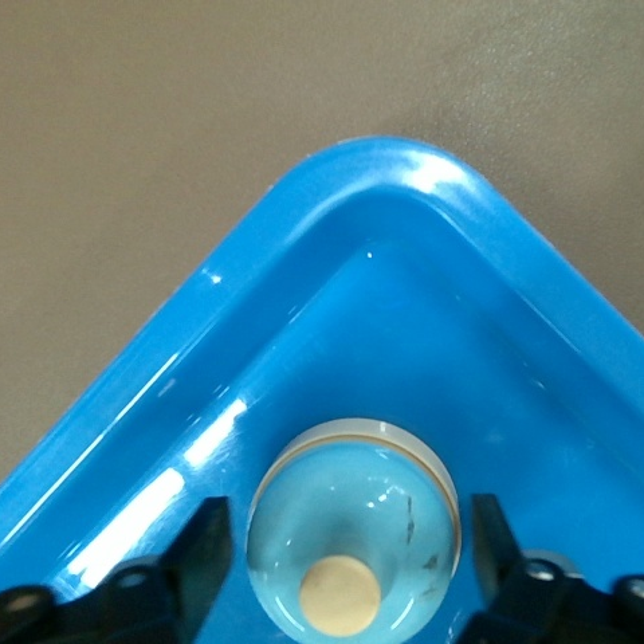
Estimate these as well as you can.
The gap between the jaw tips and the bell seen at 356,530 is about 33 millimetres.
